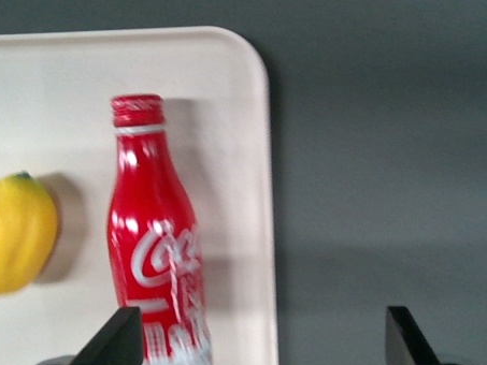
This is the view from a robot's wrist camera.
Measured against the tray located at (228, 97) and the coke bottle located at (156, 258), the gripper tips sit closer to the coke bottle.
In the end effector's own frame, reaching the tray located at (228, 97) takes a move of 2.7 cm to the left, 8.6 cm up and 11.6 cm forward.
